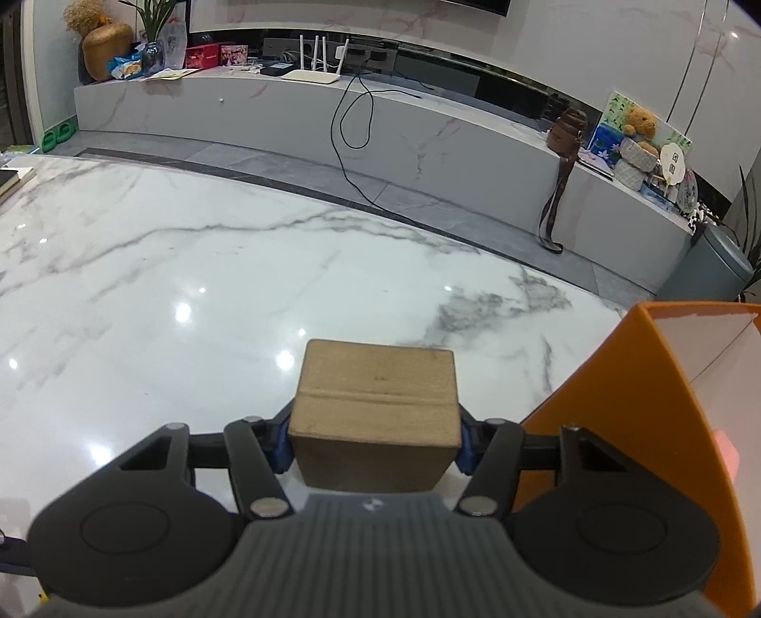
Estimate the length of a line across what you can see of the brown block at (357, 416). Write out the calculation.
Actual size ≈ 4.9 cm
Opposite edges: (292, 411), (459, 425)
Size in pixels = √((459 − 292)² + (425 − 411)²) = 168 px
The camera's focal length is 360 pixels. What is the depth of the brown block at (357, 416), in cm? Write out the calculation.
Depth = focal length × actual size ÷ size in pixels = 360 × 4.9 ÷ 168 = 10.5 cm
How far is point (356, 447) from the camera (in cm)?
9.8
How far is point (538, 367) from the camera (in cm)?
22.1
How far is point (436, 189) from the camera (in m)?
1.148
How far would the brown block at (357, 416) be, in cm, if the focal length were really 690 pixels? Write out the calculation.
Depth = focal length × actual size ÷ size in pixels = 690 × 4.9 ÷ 168 = 20.1 cm
